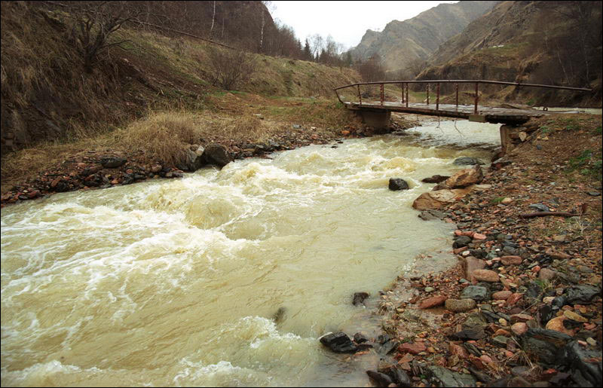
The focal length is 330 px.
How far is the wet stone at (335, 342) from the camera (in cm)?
298.0
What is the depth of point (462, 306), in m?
3.396
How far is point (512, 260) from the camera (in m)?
3.961
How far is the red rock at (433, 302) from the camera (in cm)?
357.2
